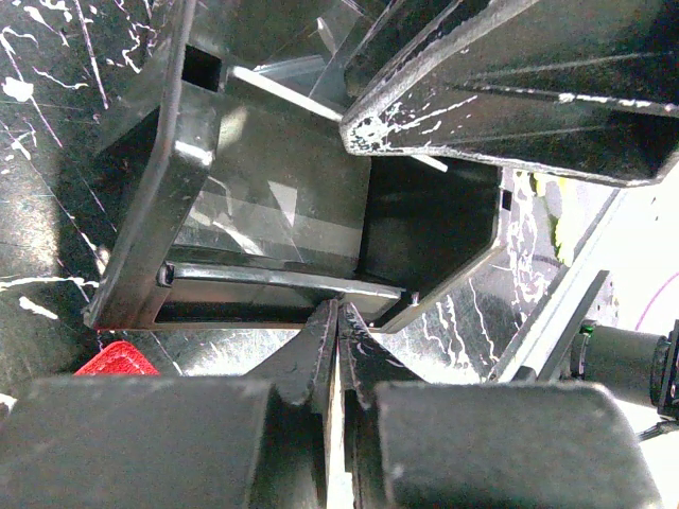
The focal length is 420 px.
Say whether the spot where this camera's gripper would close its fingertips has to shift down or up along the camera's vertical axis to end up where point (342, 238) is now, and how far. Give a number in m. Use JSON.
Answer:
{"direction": "up", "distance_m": 0.029}

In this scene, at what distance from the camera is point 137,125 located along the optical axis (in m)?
0.111

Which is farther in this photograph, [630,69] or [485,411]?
[630,69]

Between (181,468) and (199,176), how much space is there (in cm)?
6.5

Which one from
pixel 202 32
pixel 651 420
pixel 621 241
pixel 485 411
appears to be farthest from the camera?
pixel 621 241

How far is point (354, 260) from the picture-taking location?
0.207 m

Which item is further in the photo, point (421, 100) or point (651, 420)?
point (651, 420)

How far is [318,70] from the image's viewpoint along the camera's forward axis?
0.178 meters

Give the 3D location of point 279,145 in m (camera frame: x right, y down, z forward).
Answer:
(-0.026, -0.048, 0.176)

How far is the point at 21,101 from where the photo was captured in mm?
120

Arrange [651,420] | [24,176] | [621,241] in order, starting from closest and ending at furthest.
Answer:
[24,176], [651,420], [621,241]

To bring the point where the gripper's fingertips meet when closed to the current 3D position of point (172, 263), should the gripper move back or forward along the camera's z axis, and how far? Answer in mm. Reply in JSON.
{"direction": "back", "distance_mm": 40}

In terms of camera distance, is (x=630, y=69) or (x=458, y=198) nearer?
(x=630, y=69)

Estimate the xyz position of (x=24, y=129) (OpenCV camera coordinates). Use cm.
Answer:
(-9.4, -3.8, 12.1)

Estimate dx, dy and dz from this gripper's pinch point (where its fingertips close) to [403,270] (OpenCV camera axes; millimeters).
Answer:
(29, -14, 31)

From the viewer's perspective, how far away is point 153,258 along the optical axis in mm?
98

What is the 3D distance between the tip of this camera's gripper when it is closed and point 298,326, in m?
0.014

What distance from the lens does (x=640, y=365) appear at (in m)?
0.330

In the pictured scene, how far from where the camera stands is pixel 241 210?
0.167m

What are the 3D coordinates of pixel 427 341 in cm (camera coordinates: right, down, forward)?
(5.1, 5.0, 24.7)

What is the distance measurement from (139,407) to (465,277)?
0.142 meters

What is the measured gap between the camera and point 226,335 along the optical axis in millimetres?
164

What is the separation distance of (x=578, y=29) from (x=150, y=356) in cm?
15.3

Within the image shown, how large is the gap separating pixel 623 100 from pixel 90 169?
0.147 metres

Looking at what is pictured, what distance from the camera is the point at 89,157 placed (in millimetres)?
132

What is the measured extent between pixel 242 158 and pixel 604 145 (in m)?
0.124
